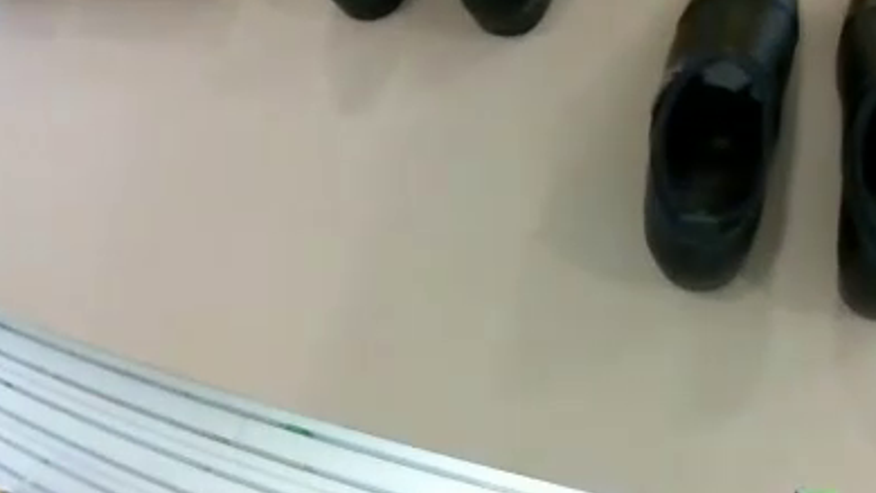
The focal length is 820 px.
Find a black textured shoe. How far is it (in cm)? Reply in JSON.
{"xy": [733, 48], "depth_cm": 48.4}
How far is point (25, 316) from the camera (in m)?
0.63
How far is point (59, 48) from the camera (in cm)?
70.5
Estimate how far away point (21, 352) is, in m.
0.78
